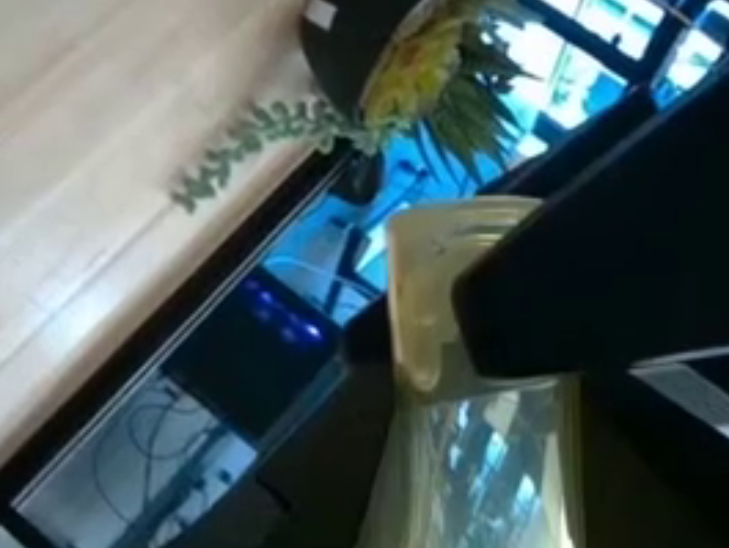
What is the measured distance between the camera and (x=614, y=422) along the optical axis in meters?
0.085

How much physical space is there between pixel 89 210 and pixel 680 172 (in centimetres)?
38.3

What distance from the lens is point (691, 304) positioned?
0.299 ft

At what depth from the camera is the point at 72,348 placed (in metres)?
0.516

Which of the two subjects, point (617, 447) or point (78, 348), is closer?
point (617, 447)

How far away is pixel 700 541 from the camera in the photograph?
0.218 feet

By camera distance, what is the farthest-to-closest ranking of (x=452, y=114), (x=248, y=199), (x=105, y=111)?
(x=248, y=199) → (x=452, y=114) → (x=105, y=111)

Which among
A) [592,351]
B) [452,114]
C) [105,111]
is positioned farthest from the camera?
[452,114]

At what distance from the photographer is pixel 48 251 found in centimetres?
42.7

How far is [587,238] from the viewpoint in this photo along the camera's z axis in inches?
3.70

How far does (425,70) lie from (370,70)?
0.029 metres

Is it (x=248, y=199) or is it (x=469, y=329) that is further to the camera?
(x=248, y=199)

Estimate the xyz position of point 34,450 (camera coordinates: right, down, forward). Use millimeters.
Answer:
(-196, 105, 544)

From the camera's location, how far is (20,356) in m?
0.473

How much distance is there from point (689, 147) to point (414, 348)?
0.129 feet

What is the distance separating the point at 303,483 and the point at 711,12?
2.677m

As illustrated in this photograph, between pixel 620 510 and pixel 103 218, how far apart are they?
40.2cm

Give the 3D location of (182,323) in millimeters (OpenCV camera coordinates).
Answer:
(-115, 31, 580)

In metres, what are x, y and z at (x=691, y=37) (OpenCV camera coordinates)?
(0.980, -0.706, 2.593)

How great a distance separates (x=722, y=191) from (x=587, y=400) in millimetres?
26

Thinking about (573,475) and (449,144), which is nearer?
(573,475)

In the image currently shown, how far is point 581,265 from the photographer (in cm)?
9.4

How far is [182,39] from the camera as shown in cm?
40.5
